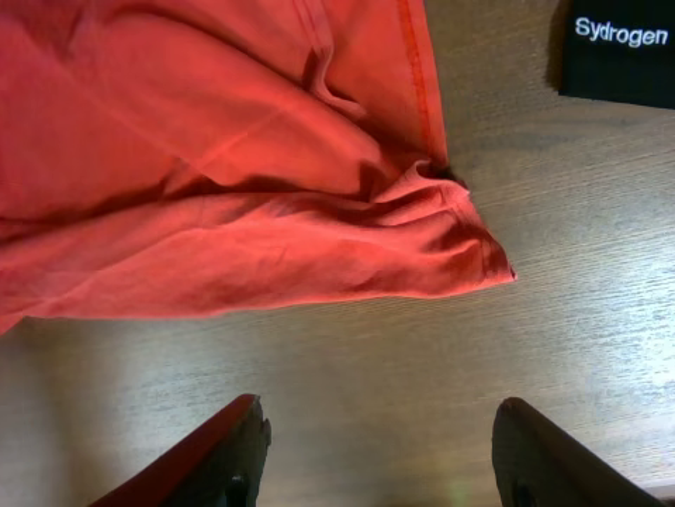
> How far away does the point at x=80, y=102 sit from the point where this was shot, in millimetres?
Estimated at 310 mm.
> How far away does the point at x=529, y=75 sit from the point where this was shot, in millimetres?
Estimated at 255 mm.
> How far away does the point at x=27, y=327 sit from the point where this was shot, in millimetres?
Estimated at 400 mm.
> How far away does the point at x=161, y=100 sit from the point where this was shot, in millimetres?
Estimated at 297 mm.
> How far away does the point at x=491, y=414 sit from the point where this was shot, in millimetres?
Estimated at 347 mm.
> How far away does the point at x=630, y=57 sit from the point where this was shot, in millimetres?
Estimated at 235 mm.
